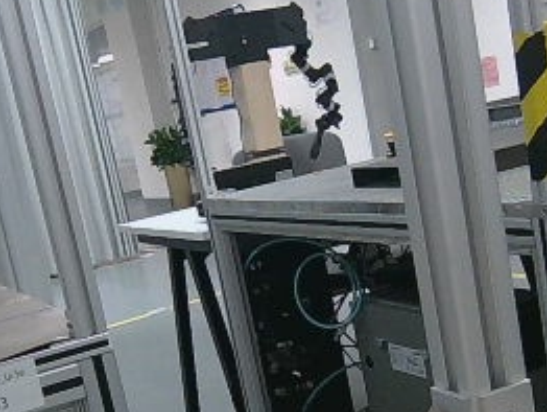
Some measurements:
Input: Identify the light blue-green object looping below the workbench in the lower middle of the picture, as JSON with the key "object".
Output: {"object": "cable or hose"}
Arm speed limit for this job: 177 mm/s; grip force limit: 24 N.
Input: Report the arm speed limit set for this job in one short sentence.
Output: The arm speed limit is 177 mm/s.
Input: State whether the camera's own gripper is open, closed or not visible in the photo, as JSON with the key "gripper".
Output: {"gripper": "not visible"}
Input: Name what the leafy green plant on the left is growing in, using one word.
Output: Pot
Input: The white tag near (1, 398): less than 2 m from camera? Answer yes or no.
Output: Yes.
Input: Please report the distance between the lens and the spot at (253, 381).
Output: 2.42 m.
